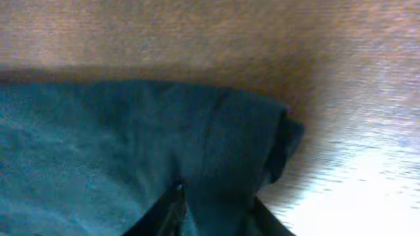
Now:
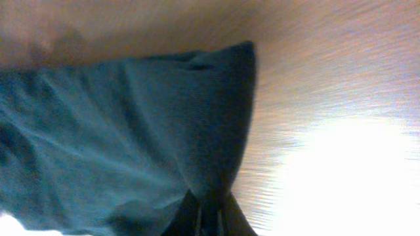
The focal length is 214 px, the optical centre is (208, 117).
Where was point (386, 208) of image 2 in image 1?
out of view
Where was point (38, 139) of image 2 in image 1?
out of view
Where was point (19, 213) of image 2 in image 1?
out of view
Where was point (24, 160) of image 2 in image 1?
out of view
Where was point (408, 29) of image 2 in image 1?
out of view
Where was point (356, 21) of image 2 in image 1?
out of view
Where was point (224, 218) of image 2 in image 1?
on the gripper
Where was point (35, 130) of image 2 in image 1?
out of view
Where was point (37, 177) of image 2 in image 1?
out of view
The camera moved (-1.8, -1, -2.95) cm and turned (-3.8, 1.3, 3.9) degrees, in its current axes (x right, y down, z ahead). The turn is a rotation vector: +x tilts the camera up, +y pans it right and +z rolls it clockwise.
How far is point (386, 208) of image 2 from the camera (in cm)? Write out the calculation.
Match in image 1: out of view, so can't triangulate
Estimated depth ~ 11.4 cm
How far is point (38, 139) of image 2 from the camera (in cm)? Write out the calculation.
Match in image 1: out of view, so can't triangulate
Estimated depth ~ 17.9 cm
